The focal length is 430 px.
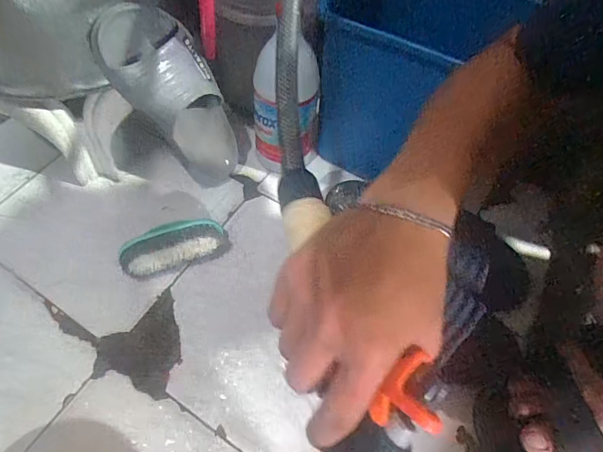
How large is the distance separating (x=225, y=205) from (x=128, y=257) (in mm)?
162

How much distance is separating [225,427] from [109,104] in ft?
1.377

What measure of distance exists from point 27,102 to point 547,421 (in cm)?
69.8

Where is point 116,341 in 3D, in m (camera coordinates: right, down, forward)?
(-0.230, 0.143, 0.515)

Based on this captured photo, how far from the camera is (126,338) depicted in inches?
20.43

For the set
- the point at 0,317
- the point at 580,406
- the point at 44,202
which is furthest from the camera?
the point at 44,202

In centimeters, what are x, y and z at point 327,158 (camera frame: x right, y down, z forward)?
(3.8, -10.4, 66.2)

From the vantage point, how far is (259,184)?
2.098 feet

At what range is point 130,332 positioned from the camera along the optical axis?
1.716 feet

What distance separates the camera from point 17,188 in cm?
60.8

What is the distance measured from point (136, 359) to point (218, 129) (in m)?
0.316

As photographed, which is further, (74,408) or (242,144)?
(242,144)

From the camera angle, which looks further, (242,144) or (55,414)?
(242,144)

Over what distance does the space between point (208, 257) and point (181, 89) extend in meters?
0.219

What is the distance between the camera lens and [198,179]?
0.635m

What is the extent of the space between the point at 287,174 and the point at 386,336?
466 mm

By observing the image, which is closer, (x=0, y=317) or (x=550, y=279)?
(x=0, y=317)

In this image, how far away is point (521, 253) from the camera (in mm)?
613

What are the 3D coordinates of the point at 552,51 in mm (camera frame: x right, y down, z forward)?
(275, -192, 494)

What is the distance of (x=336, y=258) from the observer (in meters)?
0.235

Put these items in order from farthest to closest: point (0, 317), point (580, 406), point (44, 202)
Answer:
point (44, 202) → point (0, 317) → point (580, 406)

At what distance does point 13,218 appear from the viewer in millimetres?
583

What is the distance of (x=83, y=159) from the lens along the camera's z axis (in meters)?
0.606
